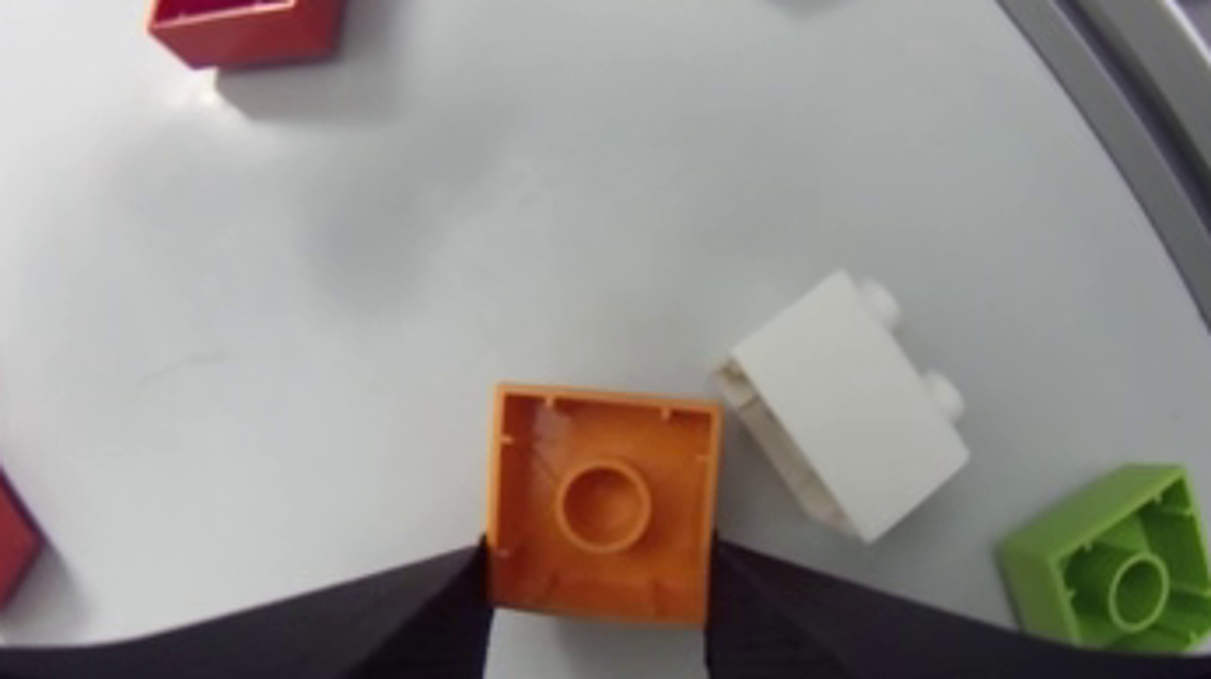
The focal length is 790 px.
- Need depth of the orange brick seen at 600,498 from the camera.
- It's about 11.4 centimeters away.
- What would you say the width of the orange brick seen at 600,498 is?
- Around 3.2 centimeters, I'd say.
